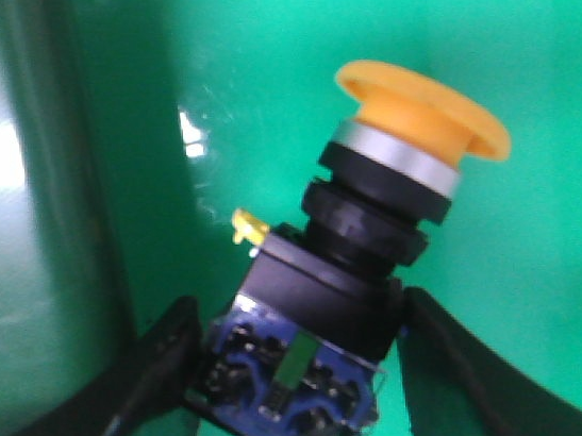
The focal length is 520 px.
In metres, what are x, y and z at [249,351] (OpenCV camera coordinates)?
(-0.008, 0.026, 0.102)

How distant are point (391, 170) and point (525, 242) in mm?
87

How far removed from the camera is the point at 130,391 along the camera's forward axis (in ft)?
0.258

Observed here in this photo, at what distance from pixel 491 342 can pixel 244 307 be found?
3.98 inches

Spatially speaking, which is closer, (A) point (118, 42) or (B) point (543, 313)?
(A) point (118, 42)

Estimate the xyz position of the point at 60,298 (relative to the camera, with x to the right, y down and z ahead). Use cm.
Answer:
(-4.3, 1.5, 10.0)

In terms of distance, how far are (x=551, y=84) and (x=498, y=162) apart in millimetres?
28

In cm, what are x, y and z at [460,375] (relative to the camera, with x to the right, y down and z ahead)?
(2.6, 2.4, 8.1)

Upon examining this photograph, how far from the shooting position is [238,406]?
10.1cm

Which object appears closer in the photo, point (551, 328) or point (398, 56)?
point (398, 56)

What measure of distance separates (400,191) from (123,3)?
9.4 cm

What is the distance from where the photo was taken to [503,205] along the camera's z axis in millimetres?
163

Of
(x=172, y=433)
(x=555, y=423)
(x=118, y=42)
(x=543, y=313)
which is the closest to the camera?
(x=555, y=423)

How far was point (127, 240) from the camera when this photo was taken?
5.95 inches

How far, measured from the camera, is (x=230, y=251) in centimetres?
15.5

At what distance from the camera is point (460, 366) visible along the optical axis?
83 millimetres

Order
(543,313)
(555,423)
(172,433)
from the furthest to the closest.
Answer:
1. (543,313)
2. (172,433)
3. (555,423)

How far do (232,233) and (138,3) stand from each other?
68 mm

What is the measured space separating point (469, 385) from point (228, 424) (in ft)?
0.154

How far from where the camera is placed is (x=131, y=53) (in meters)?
0.143

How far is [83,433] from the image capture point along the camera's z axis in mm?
69

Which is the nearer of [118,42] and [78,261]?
[78,261]

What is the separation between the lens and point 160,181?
0.492 ft
